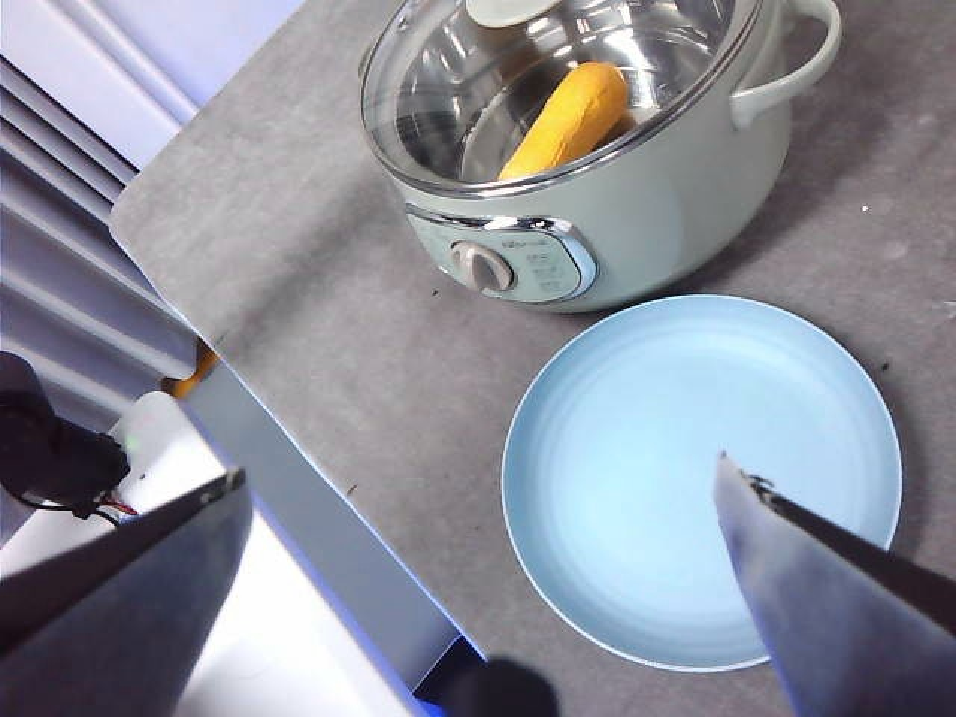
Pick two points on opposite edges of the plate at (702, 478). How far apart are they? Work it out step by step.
Real span: about 19.9 cm
Opposite edges: (552, 607), (837, 343)
Span in the image = sqrt((837 - 552)^2 + (607 - 343)^2) = 388 px
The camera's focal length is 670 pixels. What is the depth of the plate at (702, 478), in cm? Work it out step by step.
Depth = focal length * real span / span in the image = 670 * 19.9 / 388 = 34.4 cm
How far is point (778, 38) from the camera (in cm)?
33.2
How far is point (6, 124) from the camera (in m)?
1.158
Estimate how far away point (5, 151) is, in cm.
117.7
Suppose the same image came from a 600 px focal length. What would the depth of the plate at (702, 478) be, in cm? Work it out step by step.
Depth = focal length * real span / span in the image = 600 * 19.9 / 388 = 30.8 cm
